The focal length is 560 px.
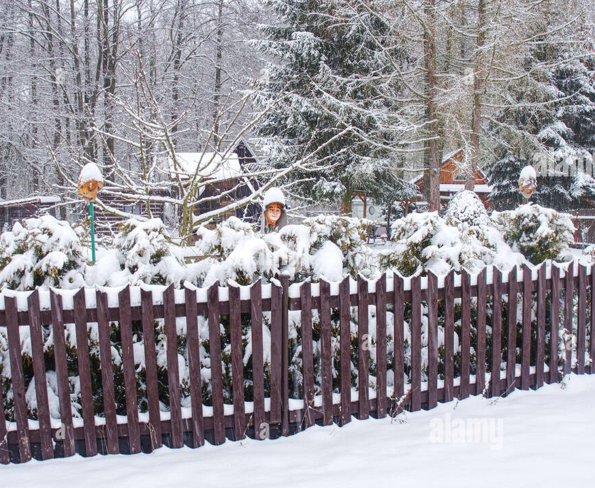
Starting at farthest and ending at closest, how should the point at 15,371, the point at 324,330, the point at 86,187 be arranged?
1. the point at 86,187
2. the point at 324,330
3. the point at 15,371

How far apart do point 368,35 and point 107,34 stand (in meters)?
9.86

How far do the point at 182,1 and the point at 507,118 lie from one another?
13.5 meters

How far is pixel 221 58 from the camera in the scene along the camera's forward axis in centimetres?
2491

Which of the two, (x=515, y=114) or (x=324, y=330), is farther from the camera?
(x=515, y=114)

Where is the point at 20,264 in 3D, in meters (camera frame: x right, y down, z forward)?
(-2.08, 0.16, 4.06)

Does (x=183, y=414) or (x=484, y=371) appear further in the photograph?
(x=484, y=371)

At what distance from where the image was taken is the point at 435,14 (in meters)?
15.7

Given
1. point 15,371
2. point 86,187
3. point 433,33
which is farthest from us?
point 433,33

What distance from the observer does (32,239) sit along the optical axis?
13.9ft

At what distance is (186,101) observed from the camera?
22.2 metres

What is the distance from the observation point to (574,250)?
2083cm

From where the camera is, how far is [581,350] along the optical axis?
211 inches

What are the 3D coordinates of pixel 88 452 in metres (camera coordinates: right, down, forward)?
(-1.39, 1.39, 3.53)

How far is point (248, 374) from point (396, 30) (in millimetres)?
14434

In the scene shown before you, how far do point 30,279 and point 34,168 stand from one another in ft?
64.3

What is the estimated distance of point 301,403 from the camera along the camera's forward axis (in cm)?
404

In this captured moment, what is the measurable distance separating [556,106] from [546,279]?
21.7 m

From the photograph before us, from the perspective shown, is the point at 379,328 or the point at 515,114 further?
the point at 515,114

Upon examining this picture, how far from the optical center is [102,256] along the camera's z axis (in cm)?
431

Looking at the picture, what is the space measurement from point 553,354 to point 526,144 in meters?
14.6

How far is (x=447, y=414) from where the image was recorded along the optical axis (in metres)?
4.41

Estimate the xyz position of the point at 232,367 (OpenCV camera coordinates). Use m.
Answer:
(-0.46, 0.86, 3.83)
